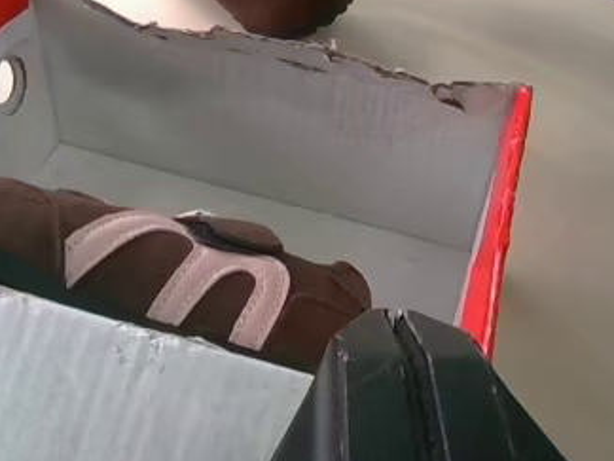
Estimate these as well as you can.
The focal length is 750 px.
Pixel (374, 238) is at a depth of 29.3 cm.
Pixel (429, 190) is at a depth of 28.0 cm.
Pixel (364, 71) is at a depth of 25.7 cm.
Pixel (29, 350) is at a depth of 12.7 cm.
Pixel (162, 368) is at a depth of 12.3 cm.
